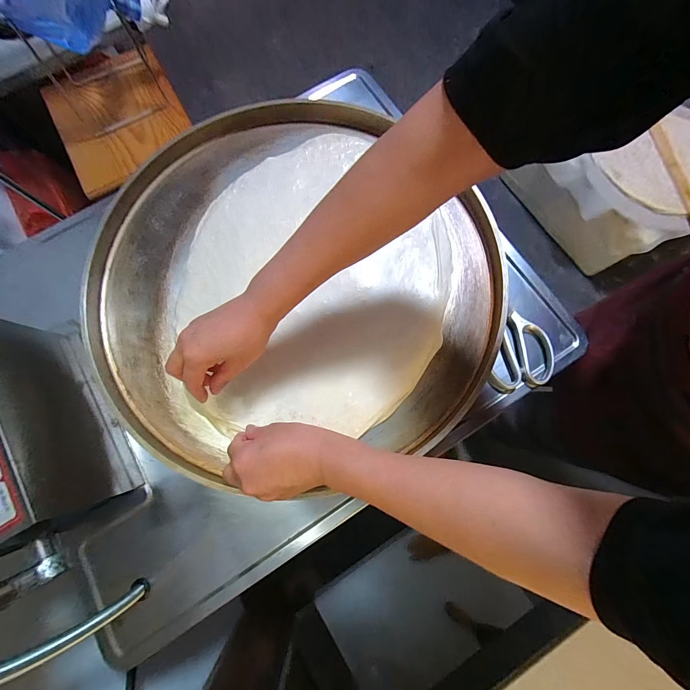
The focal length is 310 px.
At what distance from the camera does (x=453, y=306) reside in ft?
1.47

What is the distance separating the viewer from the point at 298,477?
1.011ft

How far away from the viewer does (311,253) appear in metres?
0.28

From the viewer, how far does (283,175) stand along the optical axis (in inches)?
19.27

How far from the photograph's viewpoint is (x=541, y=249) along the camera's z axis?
51.75 inches

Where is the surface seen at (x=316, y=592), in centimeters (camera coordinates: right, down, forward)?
(-8.5, 73.0, 92.5)

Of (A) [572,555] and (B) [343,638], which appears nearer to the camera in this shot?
(A) [572,555]

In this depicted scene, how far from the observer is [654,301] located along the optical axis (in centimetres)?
51.5

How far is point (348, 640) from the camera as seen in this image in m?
0.86

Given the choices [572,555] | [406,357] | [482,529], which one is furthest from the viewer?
[406,357]

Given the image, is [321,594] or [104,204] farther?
[321,594]

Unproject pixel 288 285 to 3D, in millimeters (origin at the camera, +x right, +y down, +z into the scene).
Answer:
(-54, -56, 298)

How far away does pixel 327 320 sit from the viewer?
434 millimetres

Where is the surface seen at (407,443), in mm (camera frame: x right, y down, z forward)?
(81, 129, 409)

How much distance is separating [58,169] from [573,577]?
5.364 ft

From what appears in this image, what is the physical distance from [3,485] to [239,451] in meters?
0.23

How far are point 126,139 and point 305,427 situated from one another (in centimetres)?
107.1

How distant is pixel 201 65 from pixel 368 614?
2.29 metres

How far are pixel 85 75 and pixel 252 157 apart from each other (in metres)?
0.86

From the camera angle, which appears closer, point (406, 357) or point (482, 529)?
point (482, 529)

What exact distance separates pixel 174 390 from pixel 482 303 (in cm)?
44.9

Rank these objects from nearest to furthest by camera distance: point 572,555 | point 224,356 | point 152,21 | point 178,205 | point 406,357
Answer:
point 572,555 < point 224,356 < point 406,357 < point 178,205 < point 152,21

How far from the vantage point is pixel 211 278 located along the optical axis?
0.45 m
